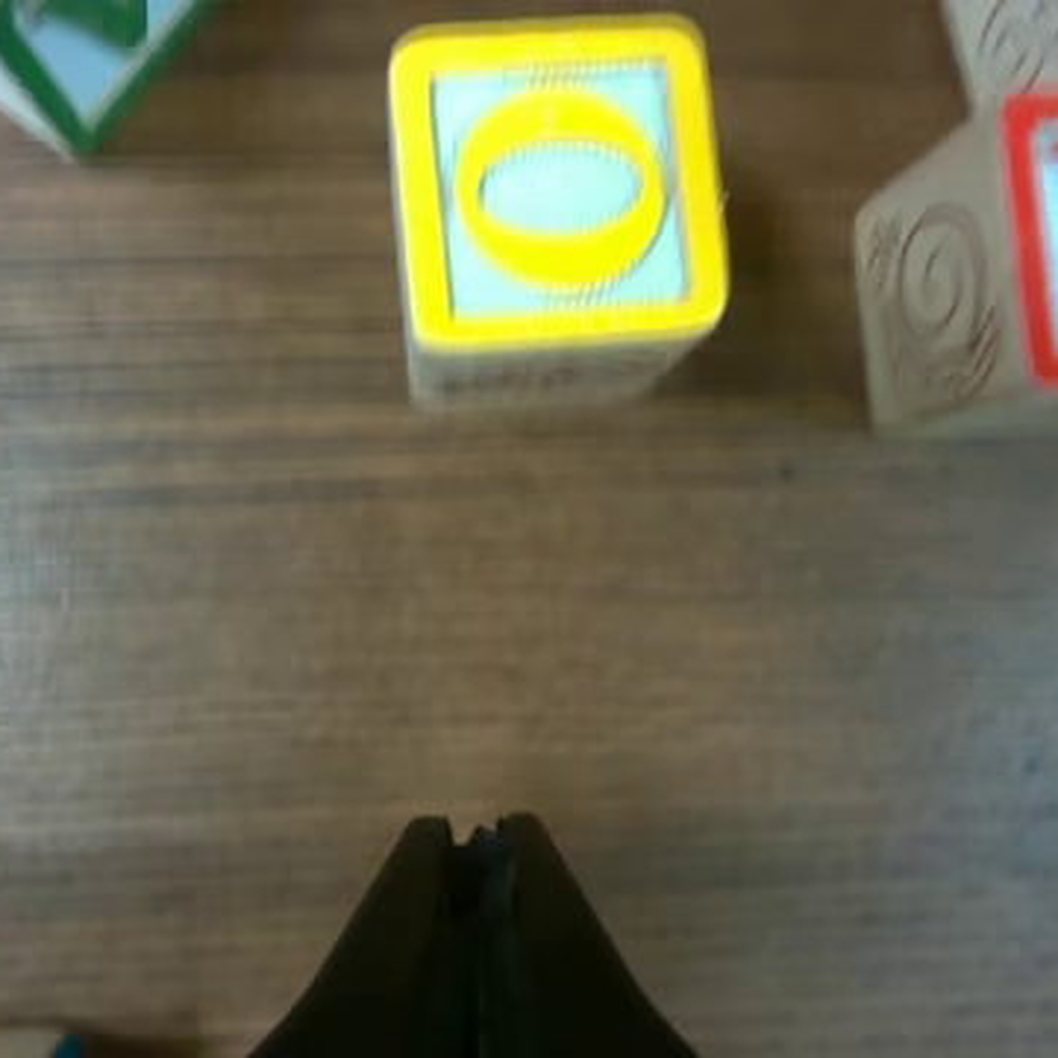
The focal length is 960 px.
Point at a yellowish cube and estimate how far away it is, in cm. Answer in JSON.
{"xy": [553, 113], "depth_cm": 8.8}
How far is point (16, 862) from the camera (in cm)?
11.1
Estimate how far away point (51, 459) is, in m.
0.11
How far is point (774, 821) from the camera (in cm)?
11.7
